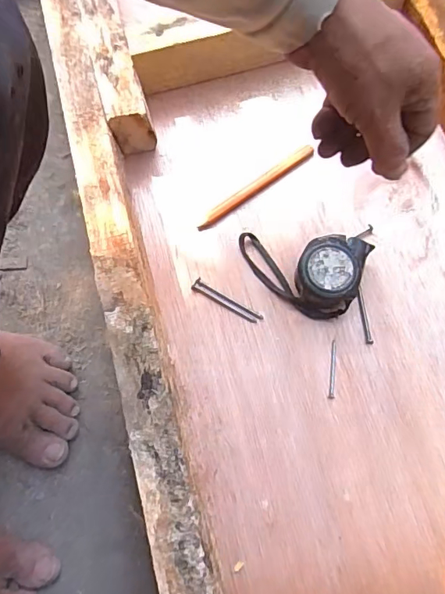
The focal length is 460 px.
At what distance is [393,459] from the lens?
1.268ft

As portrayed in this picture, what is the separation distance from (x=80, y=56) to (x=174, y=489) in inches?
16.51

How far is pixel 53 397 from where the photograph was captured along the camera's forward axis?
461 mm

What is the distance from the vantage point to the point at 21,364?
0.466m

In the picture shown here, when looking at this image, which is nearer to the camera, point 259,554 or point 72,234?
point 259,554

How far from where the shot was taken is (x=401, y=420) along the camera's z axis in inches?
15.56

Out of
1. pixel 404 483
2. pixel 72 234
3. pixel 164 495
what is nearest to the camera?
pixel 164 495

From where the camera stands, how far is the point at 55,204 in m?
0.553

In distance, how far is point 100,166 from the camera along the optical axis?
43.4 cm

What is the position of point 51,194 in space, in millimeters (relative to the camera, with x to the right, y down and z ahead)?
(-199, -120, 558)

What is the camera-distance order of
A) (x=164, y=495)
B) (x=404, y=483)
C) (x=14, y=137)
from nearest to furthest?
1. (x=14, y=137)
2. (x=164, y=495)
3. (x=404, y=483)

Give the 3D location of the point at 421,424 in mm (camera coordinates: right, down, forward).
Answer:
(172, 111, 393)

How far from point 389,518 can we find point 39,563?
0.306 metres

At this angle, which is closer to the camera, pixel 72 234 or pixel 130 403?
pixel 130 403

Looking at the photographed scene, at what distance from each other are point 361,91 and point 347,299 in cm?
18.7

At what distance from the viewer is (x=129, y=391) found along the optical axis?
37.1cm

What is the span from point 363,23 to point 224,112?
276mm

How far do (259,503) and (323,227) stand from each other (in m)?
0.260

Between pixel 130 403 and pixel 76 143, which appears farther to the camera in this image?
pixel 76 143

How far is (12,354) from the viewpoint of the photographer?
46.8cm

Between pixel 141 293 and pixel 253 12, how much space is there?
0.223 m

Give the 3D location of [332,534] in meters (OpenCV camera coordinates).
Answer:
(0.091, 0.194, 0.378)

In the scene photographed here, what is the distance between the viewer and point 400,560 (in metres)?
0.366
